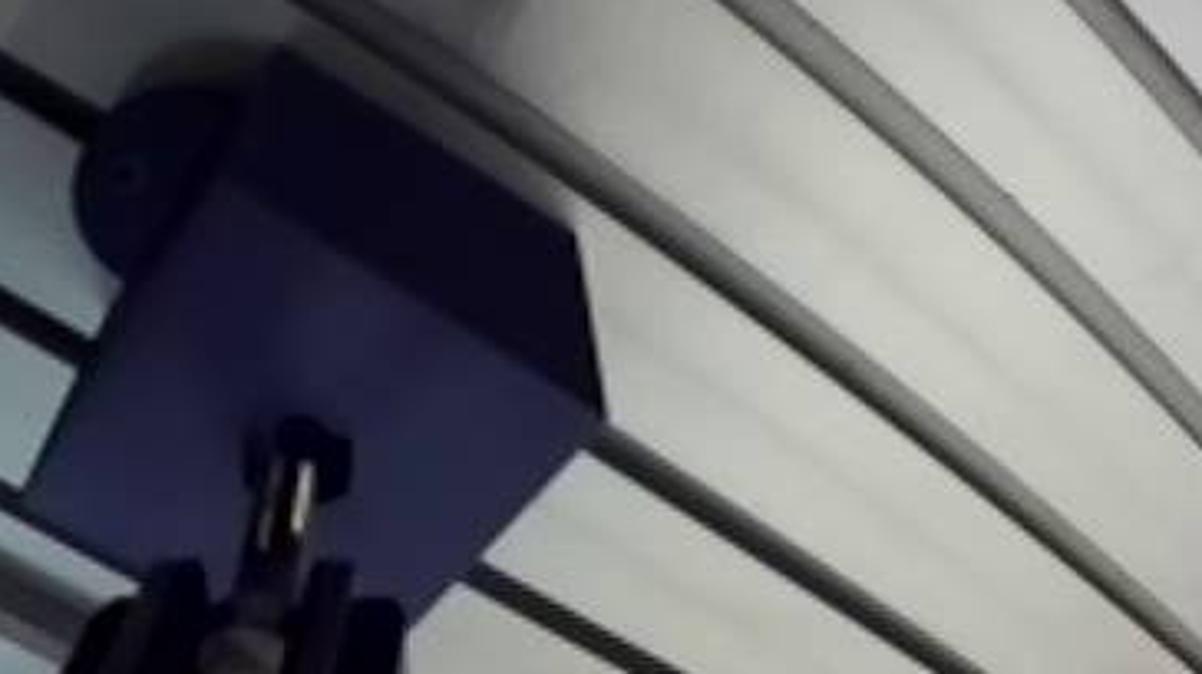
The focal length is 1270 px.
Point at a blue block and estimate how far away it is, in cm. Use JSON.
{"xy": [361, 299], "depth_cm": 19.4}
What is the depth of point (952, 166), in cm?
26.1
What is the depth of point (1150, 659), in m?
0.34
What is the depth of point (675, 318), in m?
0.28
